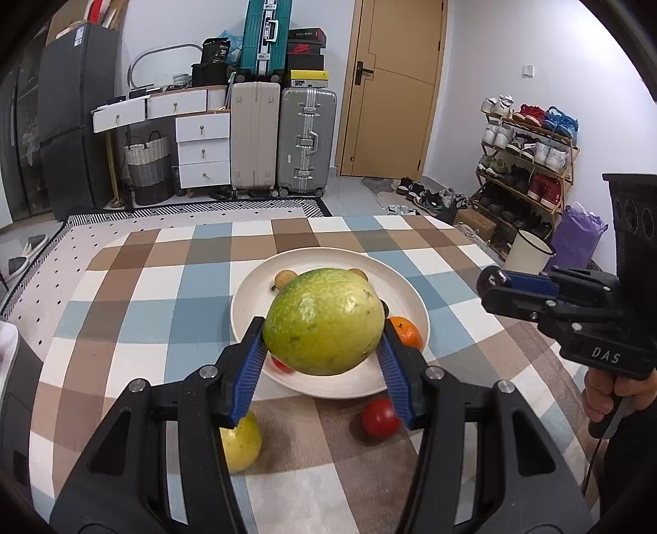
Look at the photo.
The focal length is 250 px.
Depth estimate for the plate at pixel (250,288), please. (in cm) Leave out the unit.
30.3
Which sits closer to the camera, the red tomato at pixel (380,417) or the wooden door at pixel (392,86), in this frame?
red tomato
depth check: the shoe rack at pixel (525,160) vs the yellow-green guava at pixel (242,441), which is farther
shoe rack
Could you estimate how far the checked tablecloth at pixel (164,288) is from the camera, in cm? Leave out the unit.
30.6
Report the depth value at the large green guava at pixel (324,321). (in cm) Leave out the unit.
9.4
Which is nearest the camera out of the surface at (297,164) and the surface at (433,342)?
surface at (433,342)
